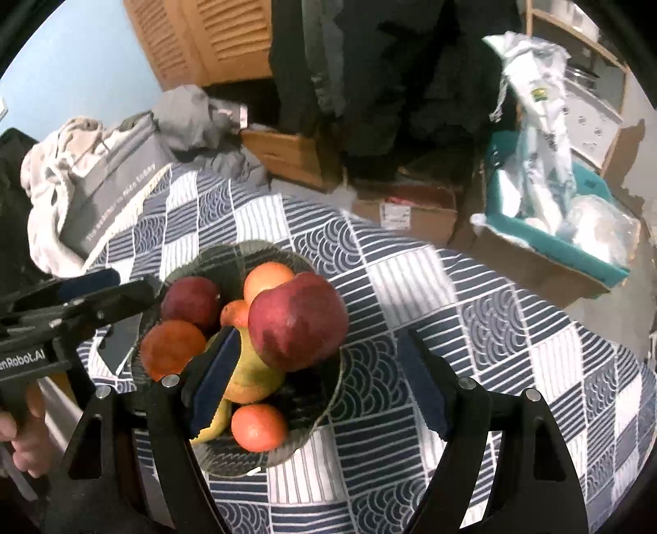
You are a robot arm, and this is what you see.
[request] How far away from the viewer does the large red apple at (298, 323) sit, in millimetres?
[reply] 151
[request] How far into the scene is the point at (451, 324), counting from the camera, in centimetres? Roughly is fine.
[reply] 21
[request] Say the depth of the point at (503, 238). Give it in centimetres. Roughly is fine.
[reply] 32
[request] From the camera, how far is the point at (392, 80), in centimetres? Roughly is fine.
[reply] 32
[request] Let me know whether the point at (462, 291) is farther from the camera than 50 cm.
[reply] no
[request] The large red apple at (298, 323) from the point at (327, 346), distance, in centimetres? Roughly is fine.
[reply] 3
